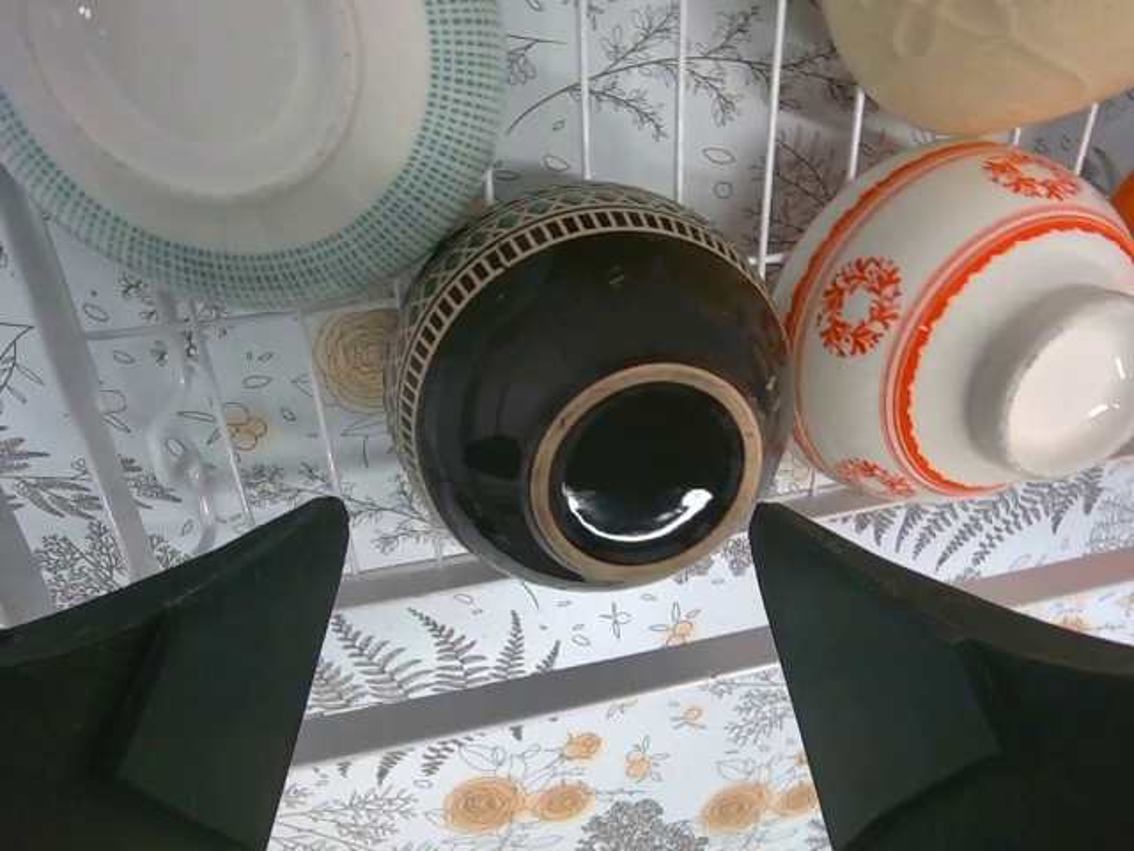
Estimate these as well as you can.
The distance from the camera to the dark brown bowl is fourteen centimetres.
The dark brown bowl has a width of nine centimetres.
